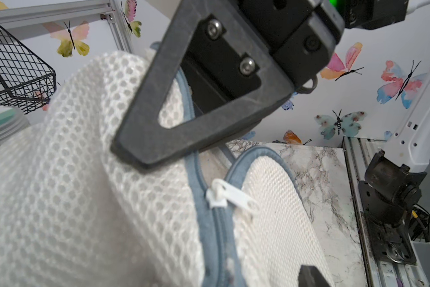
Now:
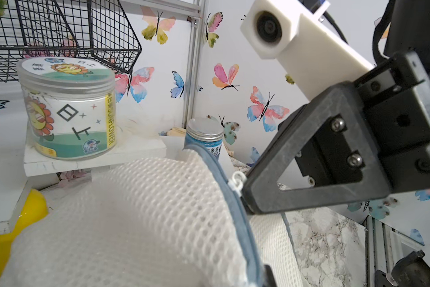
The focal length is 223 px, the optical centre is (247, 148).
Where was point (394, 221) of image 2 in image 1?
[367, 132]
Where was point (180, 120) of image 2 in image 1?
hidden
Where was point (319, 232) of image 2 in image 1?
[302, 170]
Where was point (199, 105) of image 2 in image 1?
hidden
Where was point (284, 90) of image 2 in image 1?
hidden
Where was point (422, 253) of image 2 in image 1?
[382, 152]
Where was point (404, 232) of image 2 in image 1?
[379, 137]
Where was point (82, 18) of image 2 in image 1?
out of view
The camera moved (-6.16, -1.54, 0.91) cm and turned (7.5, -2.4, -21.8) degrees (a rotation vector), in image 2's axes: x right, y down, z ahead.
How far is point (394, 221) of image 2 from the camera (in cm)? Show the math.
Match in image 1: (367, 132)
Lens distortion: small, but non-square pixels can throw off triangulation
Depth by eye ≈ 68.5 cm
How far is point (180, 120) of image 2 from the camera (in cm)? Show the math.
Match in image 1: hidden, so can't triangulate
Depth by eye ≈ 86.9 cm
